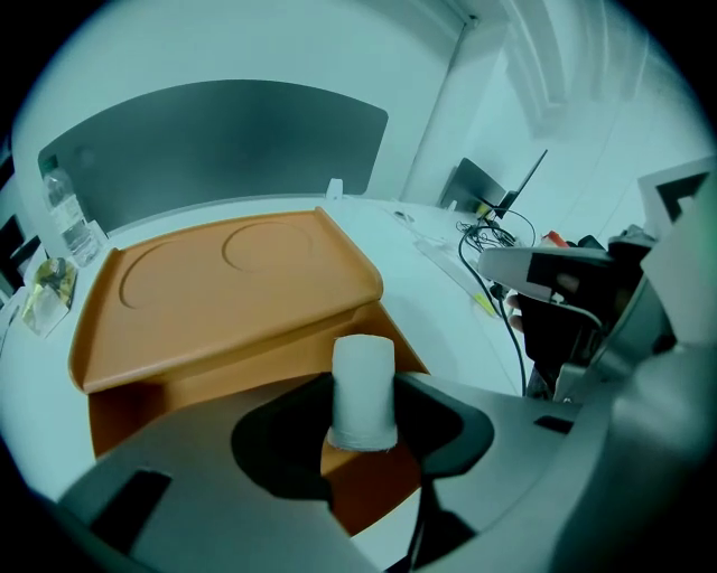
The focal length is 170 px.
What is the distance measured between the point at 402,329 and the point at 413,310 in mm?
42

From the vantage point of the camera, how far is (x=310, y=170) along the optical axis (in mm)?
351

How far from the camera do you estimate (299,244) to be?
15.6 cm

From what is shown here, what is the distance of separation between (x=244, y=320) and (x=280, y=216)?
0.436ft

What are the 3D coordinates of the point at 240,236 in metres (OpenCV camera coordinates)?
(-0.119, -0.052, 0.144)

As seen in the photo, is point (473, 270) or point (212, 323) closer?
point (212, 323)

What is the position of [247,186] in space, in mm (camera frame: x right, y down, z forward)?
(-251, -228, 301)

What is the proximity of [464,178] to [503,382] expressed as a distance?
0.828 metres

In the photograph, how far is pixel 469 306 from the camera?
0.910 feet

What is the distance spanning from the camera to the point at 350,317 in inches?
6.99

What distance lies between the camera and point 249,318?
0.100m

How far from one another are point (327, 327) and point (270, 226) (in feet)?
0.410

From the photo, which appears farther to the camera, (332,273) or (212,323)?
(332,273)

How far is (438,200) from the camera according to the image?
2.353 feet

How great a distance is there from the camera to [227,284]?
108mm

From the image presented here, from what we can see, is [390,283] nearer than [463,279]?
Yes

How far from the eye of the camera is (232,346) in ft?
0.287

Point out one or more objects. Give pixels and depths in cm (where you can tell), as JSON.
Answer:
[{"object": "water bottle", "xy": [70, 218]}, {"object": "box", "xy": [223, 292], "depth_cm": 10.3}, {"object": "cylinder", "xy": [364, 385], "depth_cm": 8.7}]
